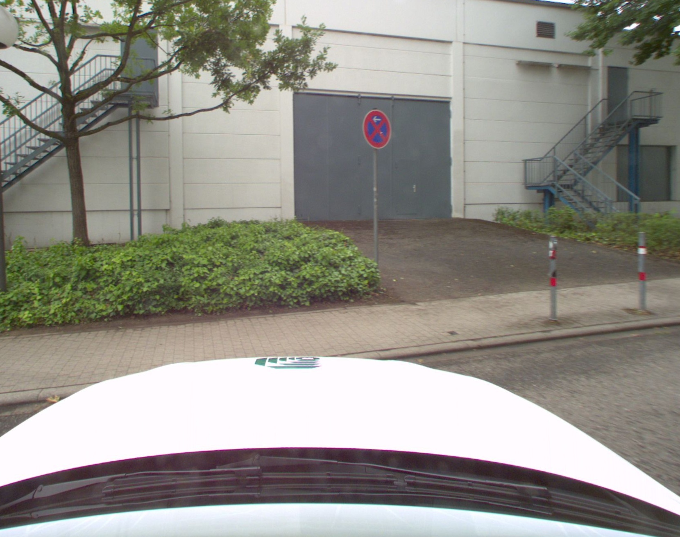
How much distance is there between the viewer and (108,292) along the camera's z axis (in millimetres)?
4894

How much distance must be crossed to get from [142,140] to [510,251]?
990 cm

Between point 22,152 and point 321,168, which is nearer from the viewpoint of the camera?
point 22,152

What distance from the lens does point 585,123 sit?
53.0 ft

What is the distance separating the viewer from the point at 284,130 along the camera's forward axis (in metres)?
12.0

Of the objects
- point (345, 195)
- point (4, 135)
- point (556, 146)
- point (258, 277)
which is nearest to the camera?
point (258, 277)

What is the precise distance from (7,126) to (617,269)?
14.4 m

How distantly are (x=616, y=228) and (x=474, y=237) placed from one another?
335 cm

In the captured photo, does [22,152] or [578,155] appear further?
[578,155]

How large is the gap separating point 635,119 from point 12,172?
2032 centimetres

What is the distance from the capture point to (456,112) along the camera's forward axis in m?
14.2

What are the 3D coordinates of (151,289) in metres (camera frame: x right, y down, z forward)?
(-2.42, 0.28, 4.89)

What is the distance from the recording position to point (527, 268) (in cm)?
812

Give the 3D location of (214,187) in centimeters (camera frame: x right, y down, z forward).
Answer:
(-387, -243, 1158)

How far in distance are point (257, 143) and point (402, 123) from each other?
5.15 meters

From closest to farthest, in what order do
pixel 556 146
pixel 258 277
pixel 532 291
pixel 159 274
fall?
pixel 159 274 < pixel 258 277 < pixel 532 291 < pixel 556 146

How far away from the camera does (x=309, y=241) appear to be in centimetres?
648

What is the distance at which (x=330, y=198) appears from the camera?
13.0 metres

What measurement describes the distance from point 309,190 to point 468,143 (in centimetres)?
625

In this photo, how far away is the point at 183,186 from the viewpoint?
1123 cm

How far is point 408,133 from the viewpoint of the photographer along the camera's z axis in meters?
13.7

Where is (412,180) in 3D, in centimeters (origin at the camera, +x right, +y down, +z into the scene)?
(246, -305, 1406)

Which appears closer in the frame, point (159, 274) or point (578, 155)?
point (159, 274)
